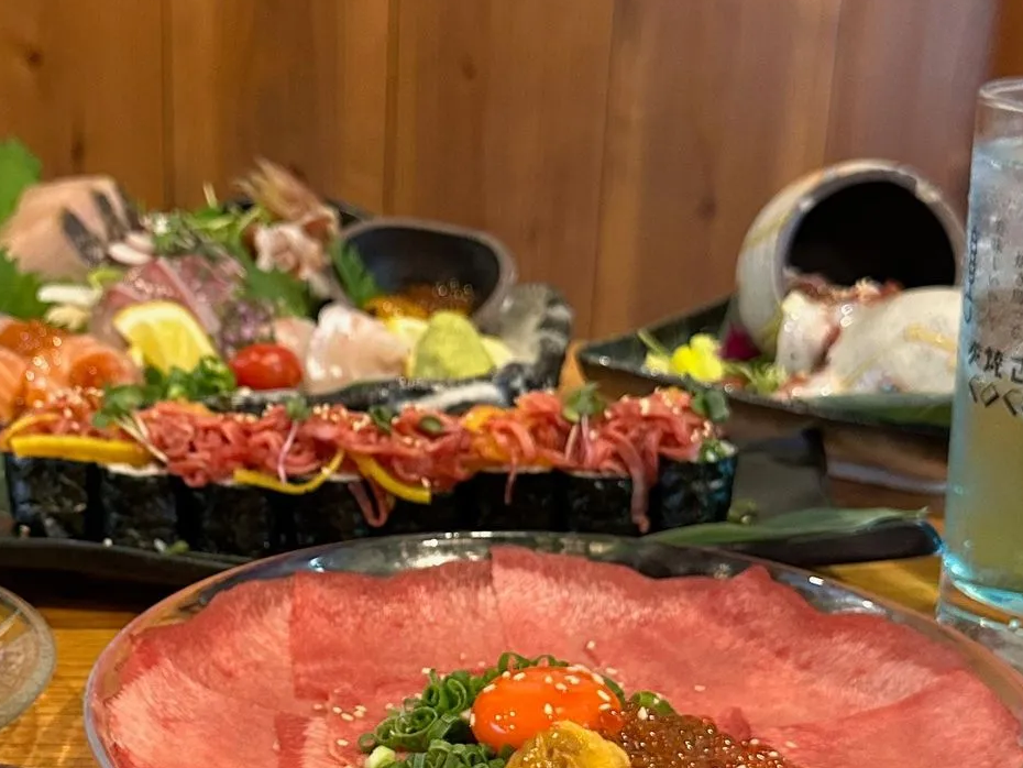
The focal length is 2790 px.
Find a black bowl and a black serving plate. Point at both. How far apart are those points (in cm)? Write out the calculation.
Black bowl: at (435, 260), depth ≈ 127.9 cm
Black serving plate: at (0, 548), depth ≈ 87.4 cm
Offset in the image plane ≈ 21.0 cm
Depth offset = 127.9 − 87.4 = 40.5 cm
Distance = √(offset in the image plane² + depth offset²) = √(21.0² + 40.5²) = 45.6 cm
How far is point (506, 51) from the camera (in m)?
1.552
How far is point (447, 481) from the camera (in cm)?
88.6
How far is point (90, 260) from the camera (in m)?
1.267
